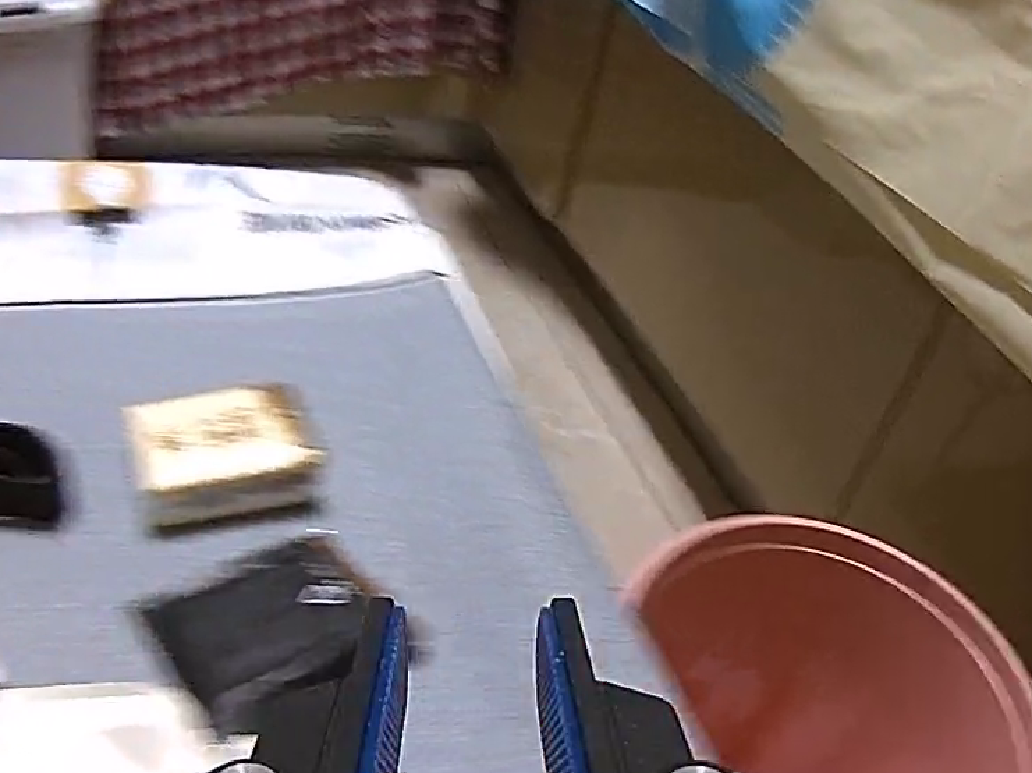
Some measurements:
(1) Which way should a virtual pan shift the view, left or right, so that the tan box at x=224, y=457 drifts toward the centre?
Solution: Left.
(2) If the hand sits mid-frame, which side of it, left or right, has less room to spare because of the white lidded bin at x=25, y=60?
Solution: Left.
